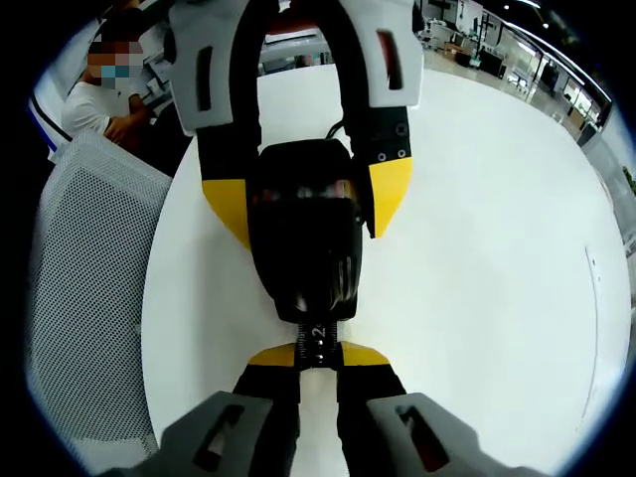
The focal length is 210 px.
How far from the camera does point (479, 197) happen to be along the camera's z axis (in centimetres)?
15.5

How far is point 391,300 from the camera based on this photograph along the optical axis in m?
0.130

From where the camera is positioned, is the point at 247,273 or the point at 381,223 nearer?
the point at 381,223

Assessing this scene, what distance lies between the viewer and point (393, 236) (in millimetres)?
148

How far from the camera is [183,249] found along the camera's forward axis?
0.161m

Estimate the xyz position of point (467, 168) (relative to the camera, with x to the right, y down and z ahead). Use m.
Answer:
(0.151, -0.080, 0.169)

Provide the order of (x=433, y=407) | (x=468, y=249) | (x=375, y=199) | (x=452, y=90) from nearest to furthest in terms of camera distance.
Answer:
(x=433, y=407)
(x=375, y=199)
(x=468, y=249)
(x=452, y=90)

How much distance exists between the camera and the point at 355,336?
4.86 inches

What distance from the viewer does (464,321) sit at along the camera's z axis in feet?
0.385

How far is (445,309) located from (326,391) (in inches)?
3.79

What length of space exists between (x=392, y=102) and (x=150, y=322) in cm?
23.3

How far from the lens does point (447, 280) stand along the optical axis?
130 mm

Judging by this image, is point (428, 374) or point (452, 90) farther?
point (452, 90)

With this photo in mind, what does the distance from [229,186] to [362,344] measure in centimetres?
11.6

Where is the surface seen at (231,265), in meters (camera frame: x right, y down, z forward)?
(-0.069, 0.015, 0.150)

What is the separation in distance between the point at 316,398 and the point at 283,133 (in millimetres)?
246

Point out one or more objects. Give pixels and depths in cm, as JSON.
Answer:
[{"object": "blade", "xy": [318, 341], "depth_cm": 10.8}, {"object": "black tape measure", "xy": [303, 233], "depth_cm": 7.2}]

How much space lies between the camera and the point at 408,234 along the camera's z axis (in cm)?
14.7
